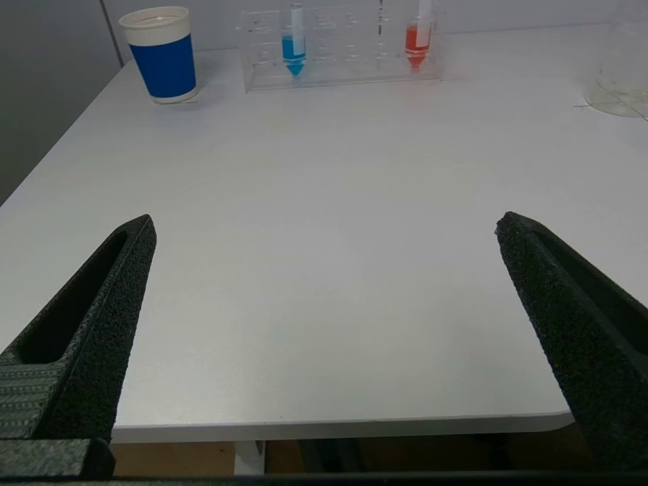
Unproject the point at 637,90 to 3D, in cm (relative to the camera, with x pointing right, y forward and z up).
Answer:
(29.4, 42.3, 14.3)

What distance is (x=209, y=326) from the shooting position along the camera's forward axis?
26.5 centimetres

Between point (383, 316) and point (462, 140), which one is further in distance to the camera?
point (462, 140)

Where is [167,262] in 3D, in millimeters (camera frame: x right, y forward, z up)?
(-113, 307, -14)

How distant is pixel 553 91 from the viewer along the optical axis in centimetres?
47.4

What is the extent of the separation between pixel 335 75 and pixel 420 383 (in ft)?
1.33

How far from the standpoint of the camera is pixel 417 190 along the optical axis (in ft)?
1.17

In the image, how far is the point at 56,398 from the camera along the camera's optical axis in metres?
0.07

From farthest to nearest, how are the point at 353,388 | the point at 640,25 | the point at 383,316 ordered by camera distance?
the point at 640,25
the point at 383,316
the point at 353,388

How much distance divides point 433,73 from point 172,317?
0.42m

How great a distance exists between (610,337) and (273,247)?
25.2 cm

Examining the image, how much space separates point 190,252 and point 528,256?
0.25m

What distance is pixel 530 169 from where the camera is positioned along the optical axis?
1.209 feet

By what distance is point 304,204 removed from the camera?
34.9cm

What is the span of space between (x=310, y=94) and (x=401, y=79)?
0.11 meters

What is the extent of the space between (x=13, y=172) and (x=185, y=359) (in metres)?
0.88

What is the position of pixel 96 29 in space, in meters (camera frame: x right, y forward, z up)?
(-0.362, 0.666, 0.341)

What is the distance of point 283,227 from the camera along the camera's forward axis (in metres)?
0.33

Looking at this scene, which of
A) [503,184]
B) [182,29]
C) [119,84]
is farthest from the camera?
[119,84]

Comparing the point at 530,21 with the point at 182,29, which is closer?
the point at 182,29

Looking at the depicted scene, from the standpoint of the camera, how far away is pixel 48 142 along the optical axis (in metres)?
0.82

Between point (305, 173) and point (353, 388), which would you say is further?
point (305, 173)

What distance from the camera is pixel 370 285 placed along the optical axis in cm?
28.4
